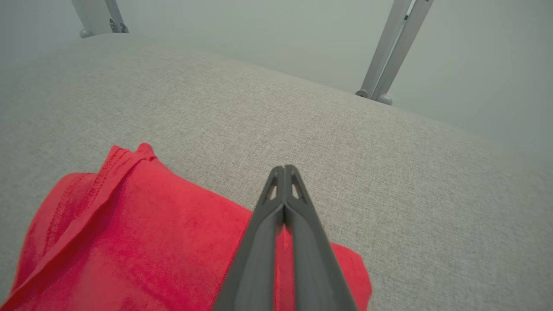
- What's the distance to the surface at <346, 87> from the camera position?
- 24 in, roughly.
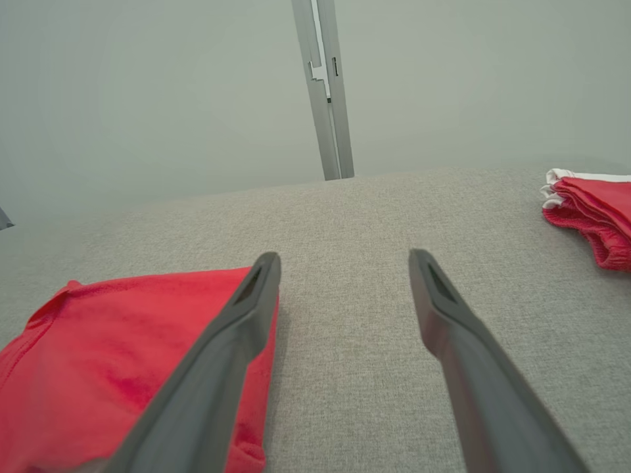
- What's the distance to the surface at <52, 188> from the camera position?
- 35 in, roughly.
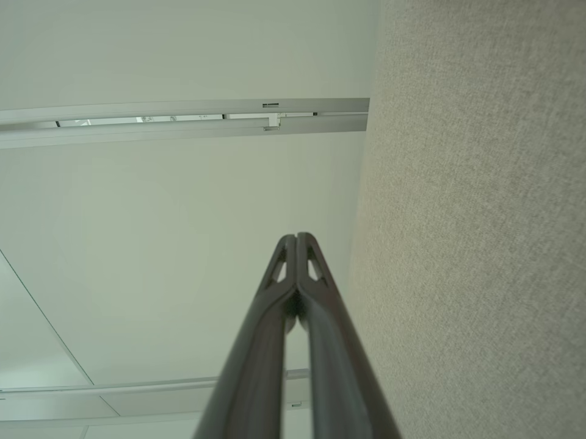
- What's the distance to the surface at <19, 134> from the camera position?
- 25 in, roughly.
